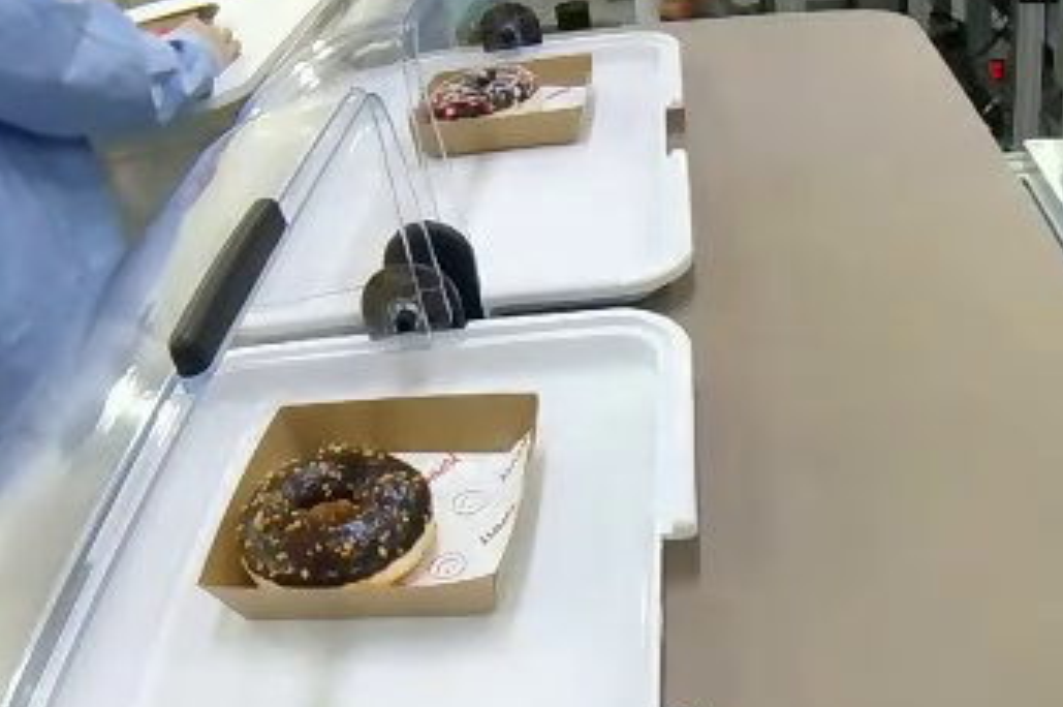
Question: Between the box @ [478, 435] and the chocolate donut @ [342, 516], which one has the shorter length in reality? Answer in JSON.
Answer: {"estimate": "chocolate donut"}

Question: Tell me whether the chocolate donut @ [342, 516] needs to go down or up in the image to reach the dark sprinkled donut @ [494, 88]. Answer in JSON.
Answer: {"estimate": "up"}

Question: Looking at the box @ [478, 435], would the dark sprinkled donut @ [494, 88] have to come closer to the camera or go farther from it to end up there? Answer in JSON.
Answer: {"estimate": "closer"}

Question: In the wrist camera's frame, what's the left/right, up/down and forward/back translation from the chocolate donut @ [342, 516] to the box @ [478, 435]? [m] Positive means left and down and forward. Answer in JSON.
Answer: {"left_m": -0.055, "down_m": -0.041, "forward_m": 0.060}

